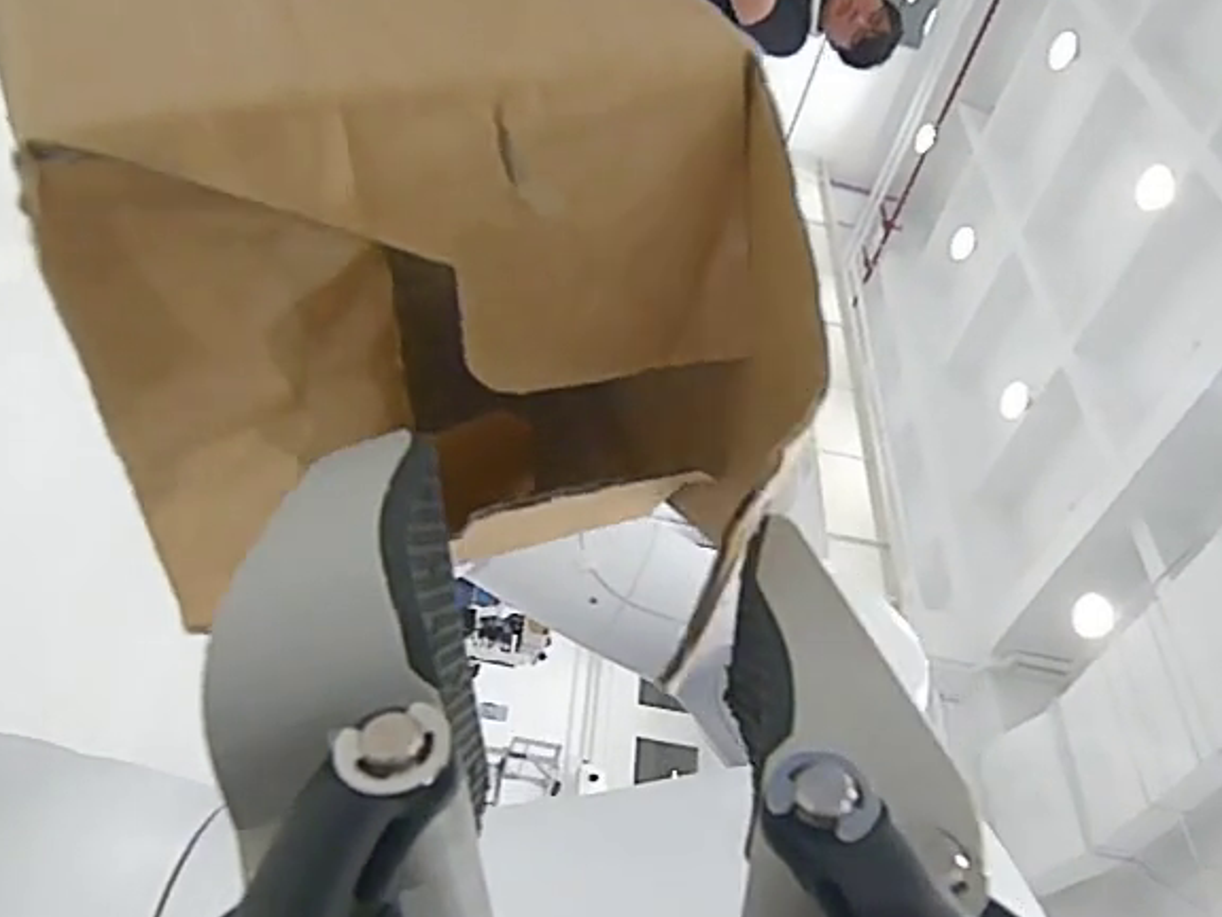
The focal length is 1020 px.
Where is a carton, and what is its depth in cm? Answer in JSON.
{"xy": [359, 100], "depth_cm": 10.7}
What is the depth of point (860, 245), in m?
8.210
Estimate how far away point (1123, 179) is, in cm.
569.1
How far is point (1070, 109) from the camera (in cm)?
604.9
